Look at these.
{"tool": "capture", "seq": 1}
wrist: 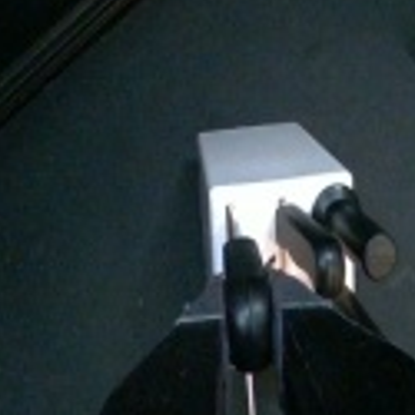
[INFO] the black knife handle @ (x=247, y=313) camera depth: 12.2 cm
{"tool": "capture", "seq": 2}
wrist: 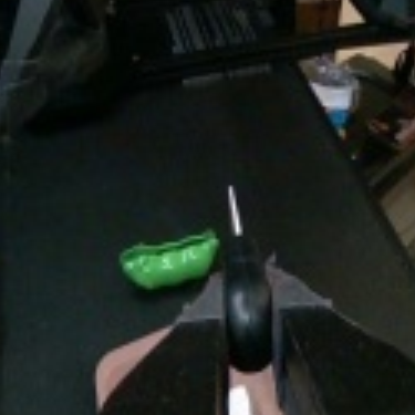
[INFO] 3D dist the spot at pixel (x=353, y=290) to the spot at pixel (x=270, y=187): 13.1 cm
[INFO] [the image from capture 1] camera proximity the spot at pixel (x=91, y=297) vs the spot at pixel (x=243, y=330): the spot at pixel (x=243, y=330)
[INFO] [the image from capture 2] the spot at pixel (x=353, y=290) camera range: 48.4 cm
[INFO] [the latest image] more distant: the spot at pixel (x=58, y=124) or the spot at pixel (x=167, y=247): the spot at pixel (x=58, y=124)
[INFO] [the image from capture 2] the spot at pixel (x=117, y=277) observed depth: 49.4 cm
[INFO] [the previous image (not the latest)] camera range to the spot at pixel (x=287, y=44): 40.2 cm
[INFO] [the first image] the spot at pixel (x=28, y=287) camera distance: 38.2 cm
